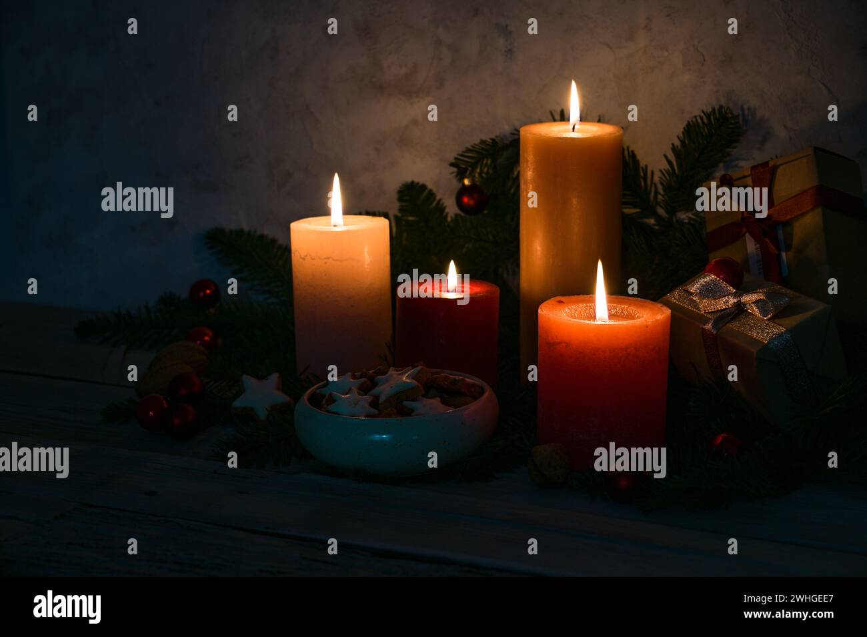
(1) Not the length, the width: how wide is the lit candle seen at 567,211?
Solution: The true width of the lit candle seen at 567,211 is 0.064m.
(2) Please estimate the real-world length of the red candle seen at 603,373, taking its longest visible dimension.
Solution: The longest measurement of the red candle seen at 603,373 is around 0.122m.
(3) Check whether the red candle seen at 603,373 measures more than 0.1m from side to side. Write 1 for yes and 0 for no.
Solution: 0
